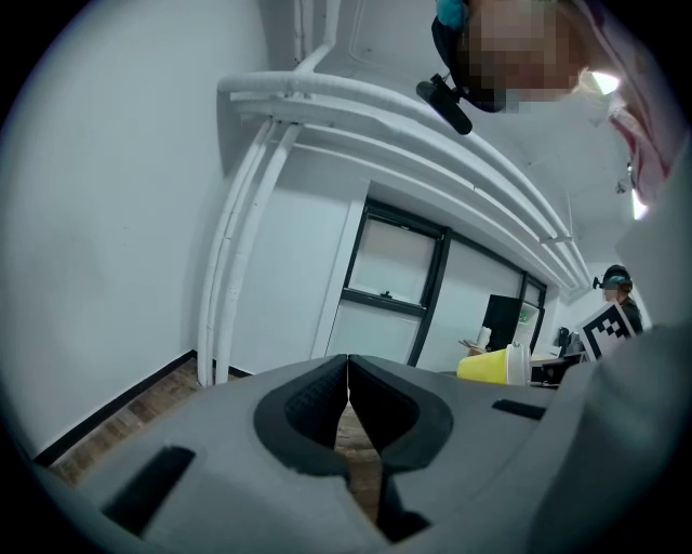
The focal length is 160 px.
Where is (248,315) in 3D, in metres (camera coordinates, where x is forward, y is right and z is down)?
(1.082, -0.705, 0.280)

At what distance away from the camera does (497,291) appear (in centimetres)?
166.7

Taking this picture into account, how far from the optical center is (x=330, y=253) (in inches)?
44.42

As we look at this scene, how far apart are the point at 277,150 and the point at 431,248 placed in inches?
62.45

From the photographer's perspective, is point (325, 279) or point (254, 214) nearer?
point (254, 214)

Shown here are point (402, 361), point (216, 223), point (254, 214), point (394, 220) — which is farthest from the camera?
point (402, 361)

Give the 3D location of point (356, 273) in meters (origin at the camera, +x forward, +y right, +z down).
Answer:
(1.496, 0.105, -0.036)

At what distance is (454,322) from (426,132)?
5.887 ft

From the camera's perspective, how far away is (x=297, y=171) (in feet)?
3.534

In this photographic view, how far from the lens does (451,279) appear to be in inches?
61.48

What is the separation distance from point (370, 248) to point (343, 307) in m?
0.601

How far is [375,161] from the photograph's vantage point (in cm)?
114.7

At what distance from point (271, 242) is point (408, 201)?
114.4 cm

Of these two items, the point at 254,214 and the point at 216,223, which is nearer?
the point at 254,214

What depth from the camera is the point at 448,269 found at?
1552 millimetres

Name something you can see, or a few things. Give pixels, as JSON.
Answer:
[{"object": "yellow cup", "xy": [496, 367]}]

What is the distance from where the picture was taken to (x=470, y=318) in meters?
1.620

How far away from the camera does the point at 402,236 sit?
1.513 meters
